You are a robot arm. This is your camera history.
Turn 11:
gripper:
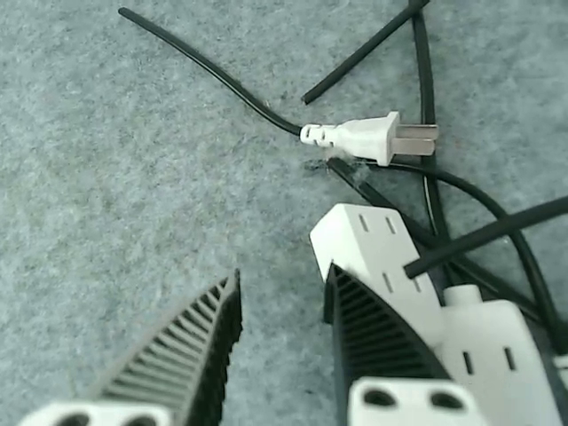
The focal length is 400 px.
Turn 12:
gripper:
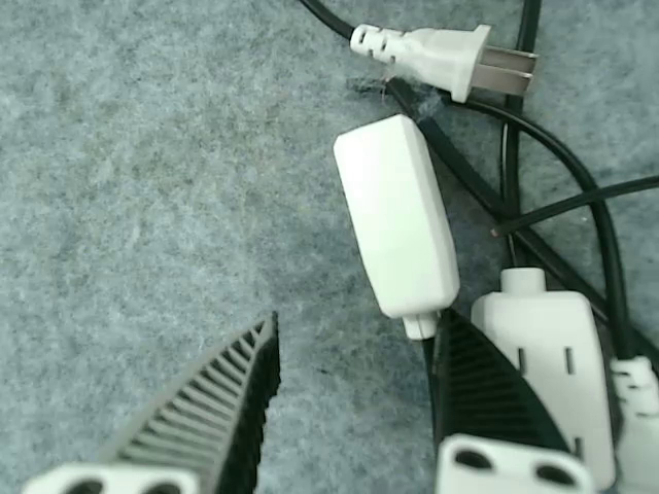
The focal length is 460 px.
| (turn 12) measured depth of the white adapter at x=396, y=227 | 4.6 inches |
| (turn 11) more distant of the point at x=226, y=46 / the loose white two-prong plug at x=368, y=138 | The point at x=226, y=46 |
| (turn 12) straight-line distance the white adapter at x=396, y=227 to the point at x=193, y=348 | 3.0 inches |
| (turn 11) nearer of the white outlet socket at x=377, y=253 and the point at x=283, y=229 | The white outlet socket at x=377, y=253 |
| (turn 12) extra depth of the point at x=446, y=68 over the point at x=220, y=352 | 0.9 inches |
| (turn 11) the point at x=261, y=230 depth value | 6.7 inches |
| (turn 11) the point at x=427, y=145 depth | 5.8 inches |
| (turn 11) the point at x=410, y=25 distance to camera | 7.1 inches |
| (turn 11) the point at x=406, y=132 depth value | 6.1 inches |
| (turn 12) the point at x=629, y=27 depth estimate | 5.6 inches |
